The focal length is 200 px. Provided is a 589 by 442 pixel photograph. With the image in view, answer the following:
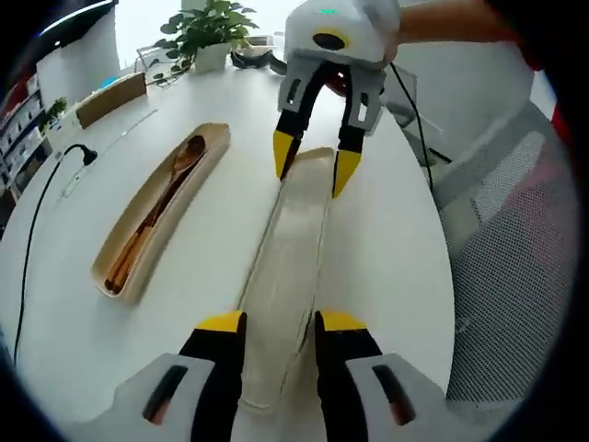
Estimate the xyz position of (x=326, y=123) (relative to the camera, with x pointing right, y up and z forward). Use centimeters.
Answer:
(6.6, 17.3, 30.4)

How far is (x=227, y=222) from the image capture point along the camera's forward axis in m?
0.17

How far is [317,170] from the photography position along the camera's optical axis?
202 mm

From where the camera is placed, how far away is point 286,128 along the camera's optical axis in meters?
0.17

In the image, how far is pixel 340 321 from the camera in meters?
0.09

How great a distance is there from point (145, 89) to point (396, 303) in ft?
2.94

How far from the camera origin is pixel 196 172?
0.18 metres

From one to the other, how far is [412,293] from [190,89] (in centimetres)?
66.4

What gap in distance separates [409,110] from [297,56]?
153.0 centimetres

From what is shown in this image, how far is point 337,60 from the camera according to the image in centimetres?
11.8

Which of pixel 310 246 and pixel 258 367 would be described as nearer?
pixel 258 367

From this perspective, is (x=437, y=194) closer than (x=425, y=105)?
Yes

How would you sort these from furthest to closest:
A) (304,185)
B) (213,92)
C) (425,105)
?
(425,105), (213,92), (304,185)

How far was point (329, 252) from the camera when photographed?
16.1cm

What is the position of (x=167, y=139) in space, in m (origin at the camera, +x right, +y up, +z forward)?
(-0.193, 0.134, 0.249)

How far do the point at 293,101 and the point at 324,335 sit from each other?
0.596 ft

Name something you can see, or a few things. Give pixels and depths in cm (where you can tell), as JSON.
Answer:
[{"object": "mesh chair", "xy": [502, 267]}, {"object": "long lid", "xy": [293, 249], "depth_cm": 15.5}, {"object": "open case", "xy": [161, 207], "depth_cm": 15.8}]

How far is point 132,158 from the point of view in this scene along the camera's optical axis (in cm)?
22.0
